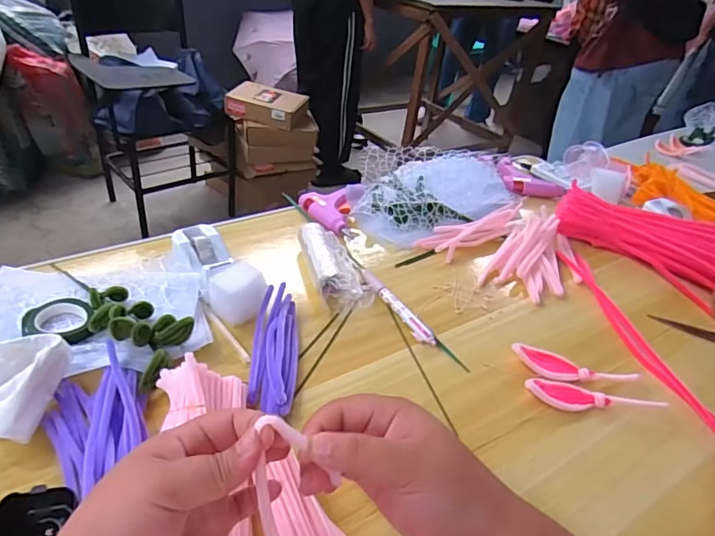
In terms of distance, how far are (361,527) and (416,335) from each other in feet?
0.707

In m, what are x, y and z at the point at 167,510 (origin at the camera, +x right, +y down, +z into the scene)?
(-0.090, 0.115, 0.232)

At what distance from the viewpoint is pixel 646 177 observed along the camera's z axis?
918mm

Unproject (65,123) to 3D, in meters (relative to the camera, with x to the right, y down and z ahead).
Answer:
(-1.195, -0.590, 1.983)

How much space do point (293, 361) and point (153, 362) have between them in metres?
0.129

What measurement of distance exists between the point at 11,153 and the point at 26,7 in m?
0.628

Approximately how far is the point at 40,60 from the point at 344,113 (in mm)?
1210

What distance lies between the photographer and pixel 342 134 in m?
2.209

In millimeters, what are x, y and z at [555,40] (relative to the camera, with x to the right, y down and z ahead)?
(959, -1105, 2484)

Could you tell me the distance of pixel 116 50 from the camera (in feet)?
6.954

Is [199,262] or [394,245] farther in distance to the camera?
[394,245]

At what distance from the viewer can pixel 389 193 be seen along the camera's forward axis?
0.707 m

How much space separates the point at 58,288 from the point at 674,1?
5.778ft

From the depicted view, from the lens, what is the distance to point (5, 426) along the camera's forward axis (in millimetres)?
365

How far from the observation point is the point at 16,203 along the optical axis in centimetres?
195.3

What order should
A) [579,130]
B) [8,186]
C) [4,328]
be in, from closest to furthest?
[4,328] → [579,130] → [8,186]

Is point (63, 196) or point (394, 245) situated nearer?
point (394, 245)

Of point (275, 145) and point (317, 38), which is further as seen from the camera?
point (317, 38)

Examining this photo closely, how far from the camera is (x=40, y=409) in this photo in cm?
39.0

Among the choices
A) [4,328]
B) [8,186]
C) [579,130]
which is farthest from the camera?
[8,186]

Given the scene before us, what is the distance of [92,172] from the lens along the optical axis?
6.905ft

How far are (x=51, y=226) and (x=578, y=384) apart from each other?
1966 millimetres

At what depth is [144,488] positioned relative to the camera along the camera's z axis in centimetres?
23.1
